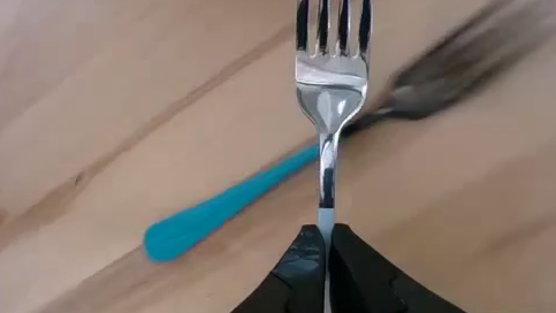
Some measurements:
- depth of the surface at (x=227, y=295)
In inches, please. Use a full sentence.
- The distance from the camera to the surface at (x=227, y=295) is 6.6 in.
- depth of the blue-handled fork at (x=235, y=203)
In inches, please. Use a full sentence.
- The distance from the camera to the blue-handled fork at (x=235, y=203) is 6.7 in.
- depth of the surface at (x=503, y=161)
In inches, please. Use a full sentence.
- The distance from the camera to the surface at (x=503, y=161) is 5.7 in.
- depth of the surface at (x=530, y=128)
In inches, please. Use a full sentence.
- The distance from the camera to the surface at (x=530, y=128) is 5.7 in.
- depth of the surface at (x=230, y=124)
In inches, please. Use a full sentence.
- The distance from the camera to the surface at (x=230, y=124) is 6.9 in.
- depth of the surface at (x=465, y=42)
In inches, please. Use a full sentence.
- The distance from the camera to the surface at (x=465, y=42) is 6.0 in.
